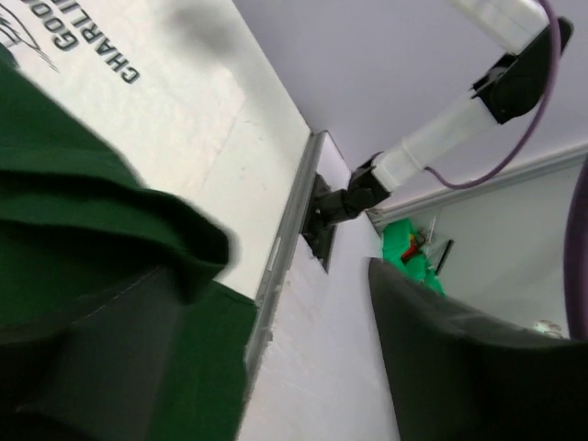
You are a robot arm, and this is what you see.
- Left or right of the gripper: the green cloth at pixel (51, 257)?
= left
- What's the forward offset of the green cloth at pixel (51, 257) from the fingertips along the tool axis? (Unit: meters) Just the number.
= 0.051
